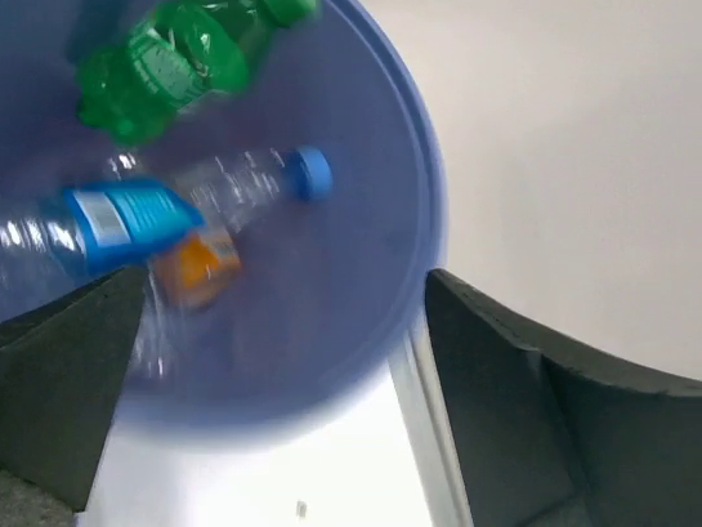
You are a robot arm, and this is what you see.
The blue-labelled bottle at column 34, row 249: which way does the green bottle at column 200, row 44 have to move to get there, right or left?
left

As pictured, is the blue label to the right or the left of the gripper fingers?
left

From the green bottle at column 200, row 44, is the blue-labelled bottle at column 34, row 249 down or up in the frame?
down

